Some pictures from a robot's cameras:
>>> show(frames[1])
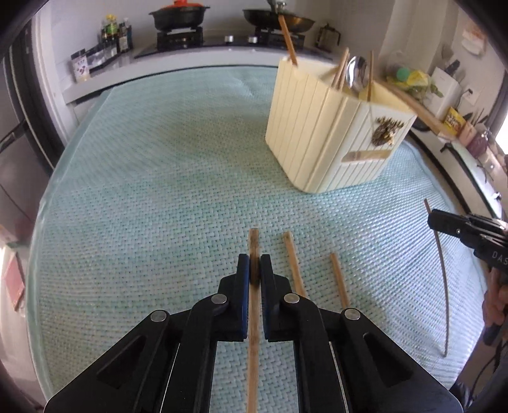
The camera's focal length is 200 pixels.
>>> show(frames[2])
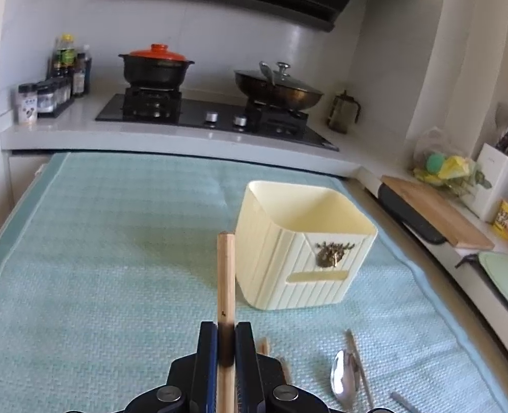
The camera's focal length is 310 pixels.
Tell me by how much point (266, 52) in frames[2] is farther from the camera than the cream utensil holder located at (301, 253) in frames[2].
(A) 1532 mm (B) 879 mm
B
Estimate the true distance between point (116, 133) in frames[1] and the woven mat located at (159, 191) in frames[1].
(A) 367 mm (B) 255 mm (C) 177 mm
C
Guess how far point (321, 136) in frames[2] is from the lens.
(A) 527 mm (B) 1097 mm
B
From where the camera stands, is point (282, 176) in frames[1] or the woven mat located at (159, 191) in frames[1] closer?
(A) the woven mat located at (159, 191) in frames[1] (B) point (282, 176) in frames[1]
A
